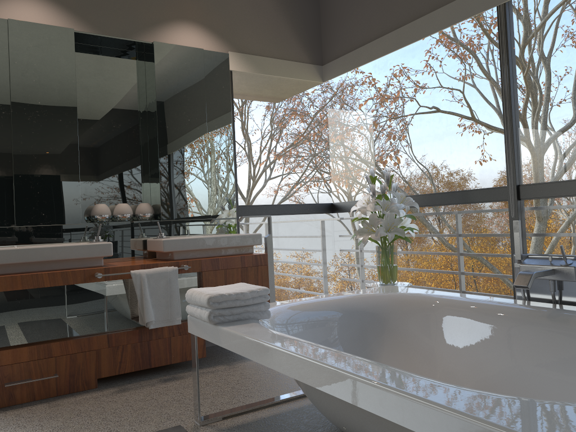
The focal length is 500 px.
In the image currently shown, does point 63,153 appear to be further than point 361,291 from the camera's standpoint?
Yes

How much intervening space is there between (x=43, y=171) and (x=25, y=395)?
137 centimetres

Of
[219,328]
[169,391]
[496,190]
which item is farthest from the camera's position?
[496,190]

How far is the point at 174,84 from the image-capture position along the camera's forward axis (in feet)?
12.3

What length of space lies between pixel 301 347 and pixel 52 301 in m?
1.86

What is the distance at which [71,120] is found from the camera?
3.36 m

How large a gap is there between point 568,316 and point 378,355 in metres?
0.93

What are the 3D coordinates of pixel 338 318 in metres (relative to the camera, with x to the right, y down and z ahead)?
(0.27, 0.56, 2.63)

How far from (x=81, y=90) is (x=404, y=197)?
242cm

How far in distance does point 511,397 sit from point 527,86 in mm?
13272

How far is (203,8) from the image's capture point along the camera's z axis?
155 inches

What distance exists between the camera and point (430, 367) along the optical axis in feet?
8.01

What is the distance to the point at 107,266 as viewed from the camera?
3096 mm

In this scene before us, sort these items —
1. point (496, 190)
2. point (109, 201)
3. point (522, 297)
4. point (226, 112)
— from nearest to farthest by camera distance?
point (522, 297) < point (496, 190) < point (109, 201) < point (226, 112)

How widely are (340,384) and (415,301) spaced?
1359 mm

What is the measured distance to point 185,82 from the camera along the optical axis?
3804 millimetres

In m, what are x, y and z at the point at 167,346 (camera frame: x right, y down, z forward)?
(-0.77, 0.86, 3.18)

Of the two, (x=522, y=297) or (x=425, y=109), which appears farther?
(x=425, y=109)

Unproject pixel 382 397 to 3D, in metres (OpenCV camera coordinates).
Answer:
(0.24, 0.47, 1.25)

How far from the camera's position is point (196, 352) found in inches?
91.4

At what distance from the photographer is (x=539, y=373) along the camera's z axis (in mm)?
2021

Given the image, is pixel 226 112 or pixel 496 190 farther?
pixel 226 112

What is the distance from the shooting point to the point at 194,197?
12.5 feet
